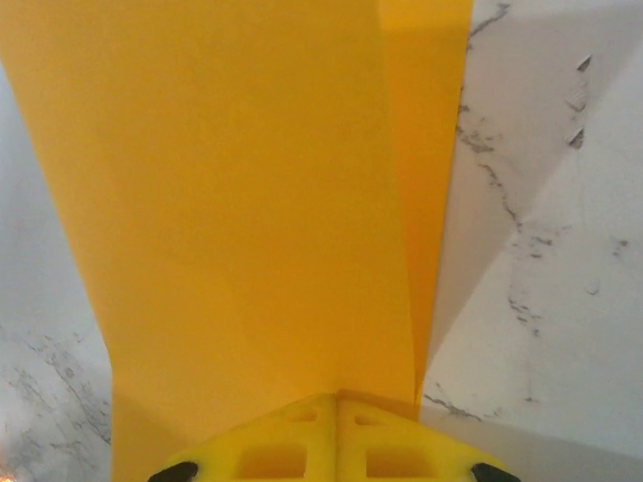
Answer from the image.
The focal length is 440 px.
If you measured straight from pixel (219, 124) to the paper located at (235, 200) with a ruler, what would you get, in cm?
1.5 centimetres
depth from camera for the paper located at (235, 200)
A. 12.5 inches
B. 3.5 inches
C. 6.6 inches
B
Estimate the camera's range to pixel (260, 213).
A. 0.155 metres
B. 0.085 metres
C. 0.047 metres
B
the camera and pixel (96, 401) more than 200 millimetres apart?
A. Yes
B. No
B
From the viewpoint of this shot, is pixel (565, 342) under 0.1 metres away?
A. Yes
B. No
A
